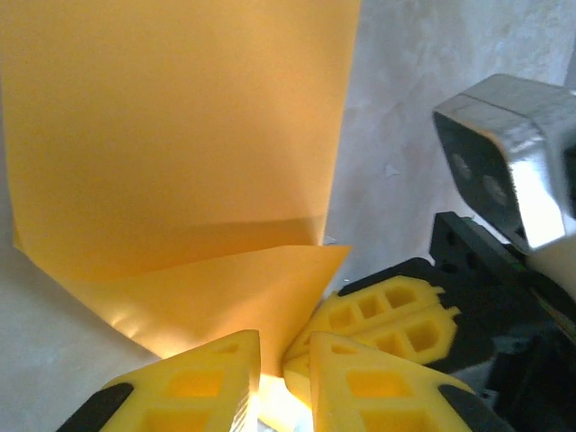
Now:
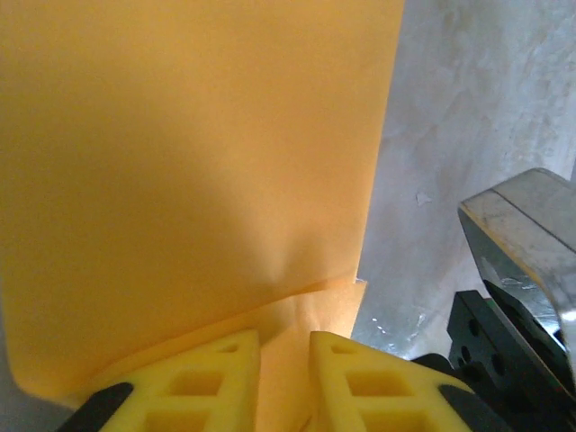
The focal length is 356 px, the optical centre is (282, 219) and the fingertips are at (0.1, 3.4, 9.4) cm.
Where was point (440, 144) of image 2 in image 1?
[406, 121]
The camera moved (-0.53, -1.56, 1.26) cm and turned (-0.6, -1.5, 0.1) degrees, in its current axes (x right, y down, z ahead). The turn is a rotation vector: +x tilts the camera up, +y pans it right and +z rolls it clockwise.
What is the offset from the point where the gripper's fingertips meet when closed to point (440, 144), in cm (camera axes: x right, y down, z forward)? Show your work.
Match in image 1: (406, 121)
Lens distortion: small
Corrected for the turn = (406, 121) rotated by (0.6, 1.5, -0.1) degrees = (417, 116)
Shift in y = 116 − 144 = -28 px
Pixels from centre = 116 − 219 = -103 px
Depth = (focal length × move down − pixels from centre × move ahead) ÷ shift = (356 × (-1.56) − (-103) × 1.26) ÷ (-28) = (-555.36 − (-129.78)) ÷ (-28) = -425.58 ÷ (-28) = 15.2 cm
Right of the camera = (x − centre x) × depth ÷ focal length = (440 − 282) × 15.2 ÷ 356 = 6.7 cm
Down from the camera = (y − centre y) × depth ÷ focal length = (144 − 219) × 15.2 ÷ 356 = -3.2 cm
Offset = (right, down, depth) − fingertips = (6.7, -3.2, 15.2) − (0.1, 3.4, 9.4) = (6.6, -6.6, 5.8) cm
Would closing now pinch that exact spot? no
